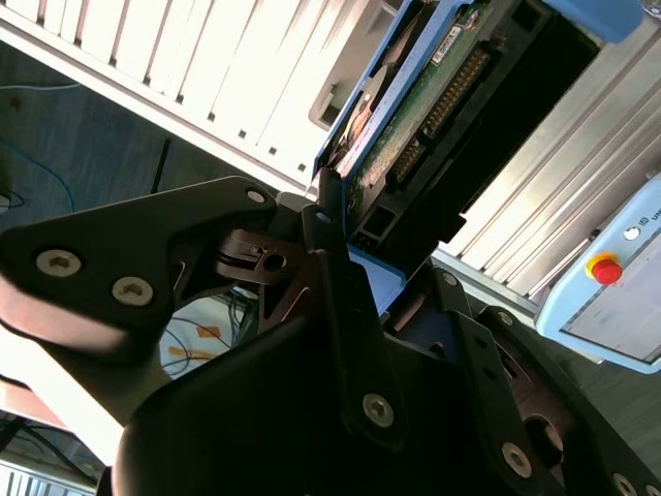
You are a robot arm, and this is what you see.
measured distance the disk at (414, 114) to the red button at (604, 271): 18.2 inches
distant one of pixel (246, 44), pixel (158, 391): pixel (246, 44)
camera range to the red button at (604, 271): 18.6 inches
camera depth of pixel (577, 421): 3.7 inches
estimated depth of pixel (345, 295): 3.5 inches
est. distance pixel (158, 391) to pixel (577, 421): 3.6 inches
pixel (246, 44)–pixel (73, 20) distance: 7.3 inches
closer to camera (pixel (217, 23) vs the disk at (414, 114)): the disk at (414, 114)
